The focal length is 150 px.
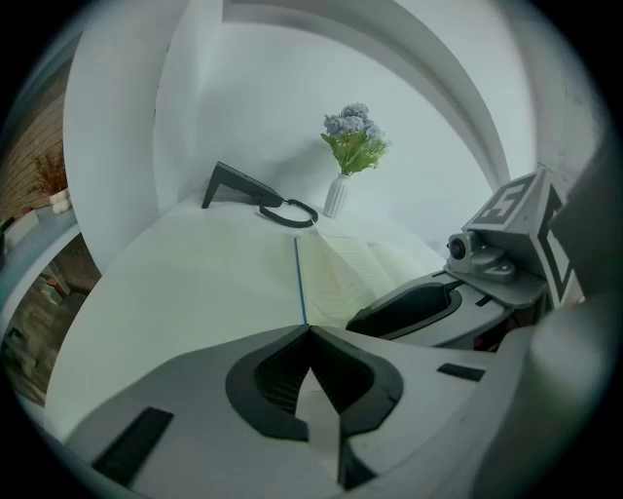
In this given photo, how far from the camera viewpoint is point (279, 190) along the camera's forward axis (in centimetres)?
45.8

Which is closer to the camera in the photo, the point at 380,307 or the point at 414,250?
the point at 380,307

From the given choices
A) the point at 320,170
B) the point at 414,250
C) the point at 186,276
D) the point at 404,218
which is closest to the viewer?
the point at 186,276

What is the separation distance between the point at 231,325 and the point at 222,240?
15.0 centimetres

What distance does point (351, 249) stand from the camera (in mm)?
295

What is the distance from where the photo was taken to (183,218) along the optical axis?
0.243 m

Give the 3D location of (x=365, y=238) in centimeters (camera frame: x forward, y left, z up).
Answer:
(35.6, -13.8, 2.9)

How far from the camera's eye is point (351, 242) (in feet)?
1.061

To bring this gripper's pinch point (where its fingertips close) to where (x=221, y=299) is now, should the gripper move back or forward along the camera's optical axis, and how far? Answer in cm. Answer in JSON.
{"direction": "forward", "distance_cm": 3.7}

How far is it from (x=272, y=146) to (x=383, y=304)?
47.0cm

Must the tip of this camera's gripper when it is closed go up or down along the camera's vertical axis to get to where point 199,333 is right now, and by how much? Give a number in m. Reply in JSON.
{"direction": "down", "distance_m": 0.030}

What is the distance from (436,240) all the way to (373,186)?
798 mm

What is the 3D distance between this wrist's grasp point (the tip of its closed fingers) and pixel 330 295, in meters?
0.081

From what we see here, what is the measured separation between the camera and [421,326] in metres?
0.105

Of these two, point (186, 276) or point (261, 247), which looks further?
point (261, 247)

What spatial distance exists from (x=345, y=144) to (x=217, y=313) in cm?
35.9

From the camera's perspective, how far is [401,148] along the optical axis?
1.504 feet

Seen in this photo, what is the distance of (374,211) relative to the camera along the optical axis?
604mm

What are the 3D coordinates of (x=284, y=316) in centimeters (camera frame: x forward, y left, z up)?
(15.3, 2.9, -7.4)

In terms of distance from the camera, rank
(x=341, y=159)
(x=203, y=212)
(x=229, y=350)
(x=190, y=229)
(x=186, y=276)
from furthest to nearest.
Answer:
1. (x=341, y=159)
2. (x=203, y=212)
3. (x=190, y=229)
4. (x=186, y=276)
5. (x=229, y=350)

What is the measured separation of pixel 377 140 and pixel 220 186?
43.7cm

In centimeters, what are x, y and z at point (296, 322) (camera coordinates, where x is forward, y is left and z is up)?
(15.1, 1.6, -8.0)

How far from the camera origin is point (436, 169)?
546mm

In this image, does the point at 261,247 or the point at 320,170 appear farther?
the point at 320,170

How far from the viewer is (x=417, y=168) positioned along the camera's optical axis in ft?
1.719

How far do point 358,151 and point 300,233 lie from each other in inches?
8.63

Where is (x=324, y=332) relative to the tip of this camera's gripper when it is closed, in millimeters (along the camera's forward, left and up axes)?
(-14, -2, -6)
